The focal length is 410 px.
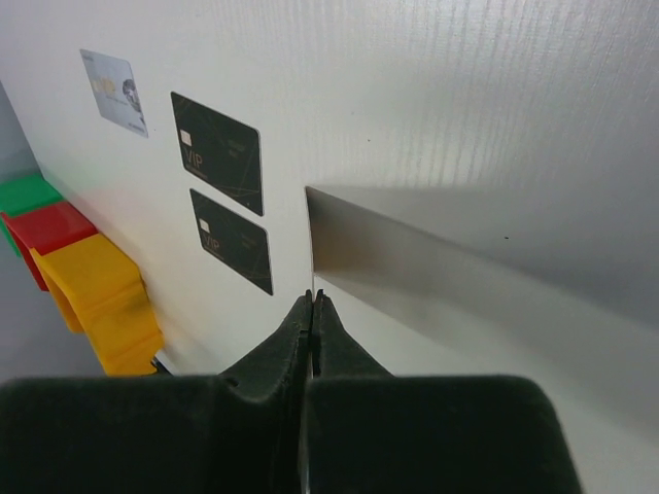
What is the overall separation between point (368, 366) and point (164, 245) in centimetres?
34.7

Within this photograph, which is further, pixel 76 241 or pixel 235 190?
pixel 76 241

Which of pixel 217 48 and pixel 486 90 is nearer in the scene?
pixel 486 90

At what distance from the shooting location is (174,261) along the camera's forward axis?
38.4 centimetres

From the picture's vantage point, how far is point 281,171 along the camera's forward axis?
211 mm

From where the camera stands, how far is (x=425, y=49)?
13.0 cm

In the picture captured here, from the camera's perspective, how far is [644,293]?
0.386 feet

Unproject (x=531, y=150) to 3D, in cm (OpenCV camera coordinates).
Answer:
(6.1, -3.0, 12.2)

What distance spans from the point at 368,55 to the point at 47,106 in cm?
46.5

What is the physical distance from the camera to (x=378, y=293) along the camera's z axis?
0.657ft

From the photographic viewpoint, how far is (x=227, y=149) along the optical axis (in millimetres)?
236

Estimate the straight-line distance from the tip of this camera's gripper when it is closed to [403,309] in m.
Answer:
0.060

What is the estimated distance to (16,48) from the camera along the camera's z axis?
43.7cm

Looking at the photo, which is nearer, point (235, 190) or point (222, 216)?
point (235, 190)

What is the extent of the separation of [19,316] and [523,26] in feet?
3.041

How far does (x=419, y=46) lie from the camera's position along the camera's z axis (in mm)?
132

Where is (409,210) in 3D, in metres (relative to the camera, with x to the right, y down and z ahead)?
(0.031, -0.016, 0.164)

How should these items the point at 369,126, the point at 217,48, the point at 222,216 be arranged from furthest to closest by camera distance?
1. the point at 222,216
2. the point at 217,48
3. the point at 369,126

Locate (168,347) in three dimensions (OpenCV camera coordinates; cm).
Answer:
(-22.7, 13.6, 55.8)

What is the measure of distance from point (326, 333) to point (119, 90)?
292 mm

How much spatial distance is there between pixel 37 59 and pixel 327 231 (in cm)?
40.0

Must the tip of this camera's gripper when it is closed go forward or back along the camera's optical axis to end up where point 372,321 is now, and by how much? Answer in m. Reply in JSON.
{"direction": "forward", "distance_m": 0.064}

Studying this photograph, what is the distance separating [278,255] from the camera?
0.817 ft

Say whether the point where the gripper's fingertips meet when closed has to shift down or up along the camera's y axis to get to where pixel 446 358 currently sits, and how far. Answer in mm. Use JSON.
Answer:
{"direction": "down", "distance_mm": 31}

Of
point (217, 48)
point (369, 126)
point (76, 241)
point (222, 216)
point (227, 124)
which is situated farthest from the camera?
point (76, 241)

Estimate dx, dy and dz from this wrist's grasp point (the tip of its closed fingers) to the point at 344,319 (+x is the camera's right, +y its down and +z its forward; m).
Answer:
(0.013, 0.020, 0.081)

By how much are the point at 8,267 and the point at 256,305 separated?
0.657 meters
